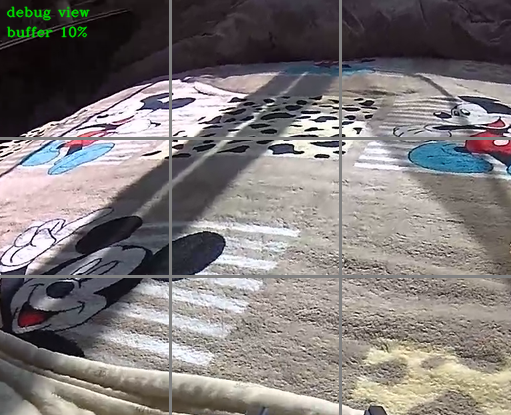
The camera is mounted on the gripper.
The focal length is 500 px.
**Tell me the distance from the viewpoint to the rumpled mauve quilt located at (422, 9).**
110.6 cm.

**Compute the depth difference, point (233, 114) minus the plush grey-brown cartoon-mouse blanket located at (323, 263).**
43.4 cm.

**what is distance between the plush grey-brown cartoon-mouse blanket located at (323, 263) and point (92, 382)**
16.9 cm.

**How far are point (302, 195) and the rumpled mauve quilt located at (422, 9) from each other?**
89.8 cm.

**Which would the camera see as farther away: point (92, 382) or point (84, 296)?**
Point (84, 296).

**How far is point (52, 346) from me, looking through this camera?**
29.3 cm.

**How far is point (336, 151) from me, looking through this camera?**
54.4 cm.

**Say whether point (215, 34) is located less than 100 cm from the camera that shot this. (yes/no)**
No.

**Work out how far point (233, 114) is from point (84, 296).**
48.0 cm.

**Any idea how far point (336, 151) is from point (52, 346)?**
36.4 cm.

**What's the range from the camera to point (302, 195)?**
43.7 cm.

